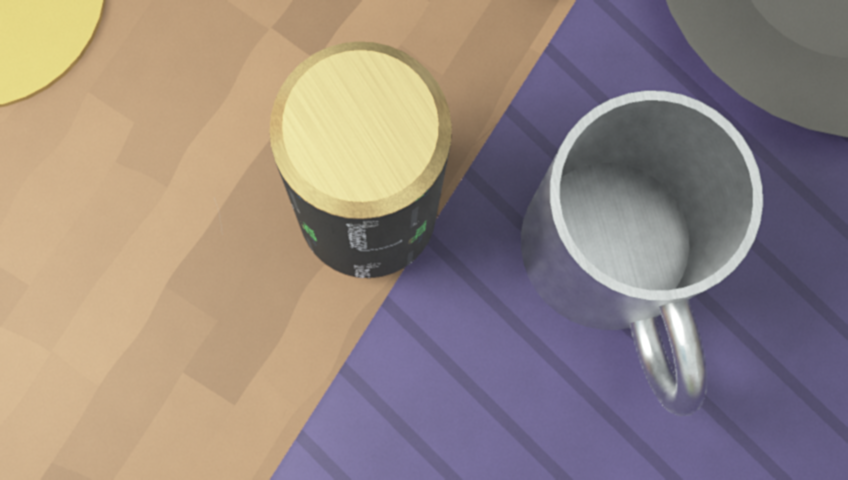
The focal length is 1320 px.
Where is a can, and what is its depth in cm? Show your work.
Position in the image: (362, 155)
Edges: (271, 141), (444, 175)
Size in pixels = √((444 − 271)² + (175 − 141)²) = 176 px
Real size ≈ 5.1 cm
Distance from the camera = focal length × real size ÷ size in pixels = 1320 × 5.1 ÷ 176 = 38.2 cm
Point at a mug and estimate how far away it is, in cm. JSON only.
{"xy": [644, 228], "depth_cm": 51.0}
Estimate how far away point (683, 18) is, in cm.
51.1
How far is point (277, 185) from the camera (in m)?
0.513
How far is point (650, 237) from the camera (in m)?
0.510
